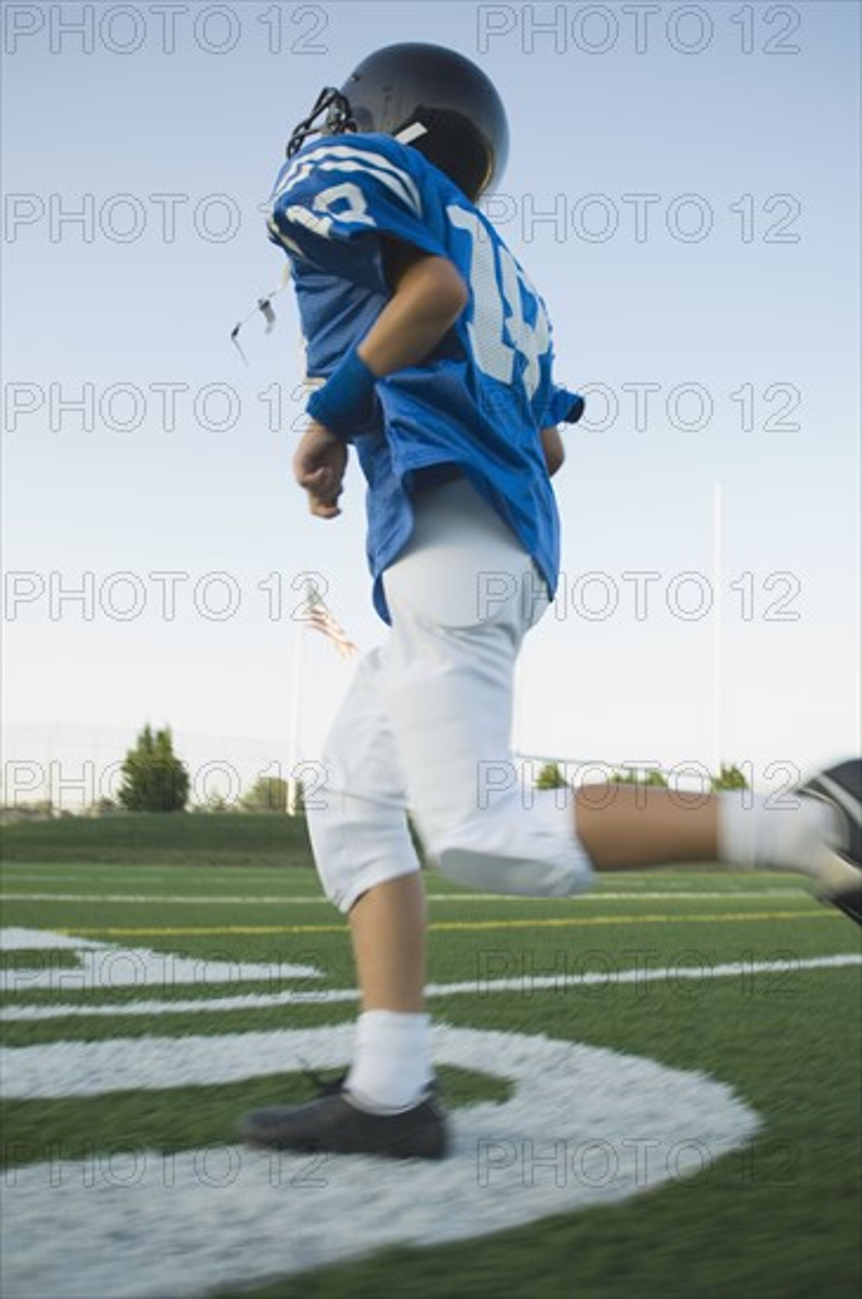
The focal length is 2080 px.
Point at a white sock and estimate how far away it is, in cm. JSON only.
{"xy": [785, 837], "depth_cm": 235.4}
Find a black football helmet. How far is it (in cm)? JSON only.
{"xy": [421, 112], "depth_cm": 282.1}
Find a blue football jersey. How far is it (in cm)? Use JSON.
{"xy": [464, 367], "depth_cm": 262.3}
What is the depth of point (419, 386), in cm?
257.1
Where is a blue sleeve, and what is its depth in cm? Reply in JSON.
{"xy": [350, 206], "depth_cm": 253.0}
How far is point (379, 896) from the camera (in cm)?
266.1
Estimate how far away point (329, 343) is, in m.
2.766
